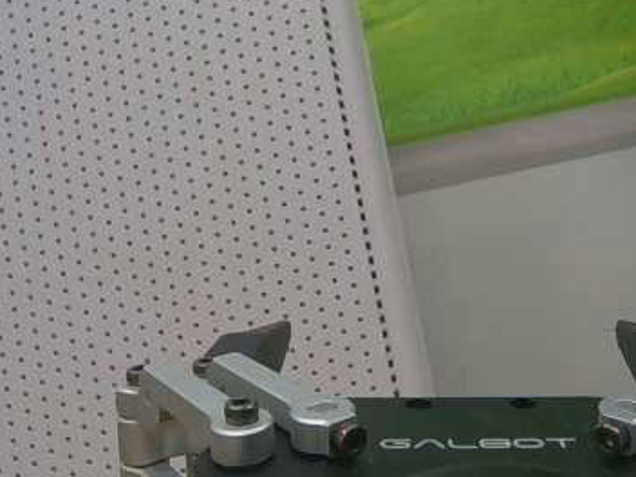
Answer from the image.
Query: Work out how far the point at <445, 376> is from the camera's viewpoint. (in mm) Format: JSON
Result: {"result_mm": 1167}
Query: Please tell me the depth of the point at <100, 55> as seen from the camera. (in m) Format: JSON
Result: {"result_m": 0.721}
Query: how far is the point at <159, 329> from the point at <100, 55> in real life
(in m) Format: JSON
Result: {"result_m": 0.274}
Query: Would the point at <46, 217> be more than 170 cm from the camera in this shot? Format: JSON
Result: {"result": false}
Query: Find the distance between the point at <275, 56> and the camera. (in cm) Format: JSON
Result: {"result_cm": 69.3}
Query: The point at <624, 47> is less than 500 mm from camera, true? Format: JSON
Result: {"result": false}
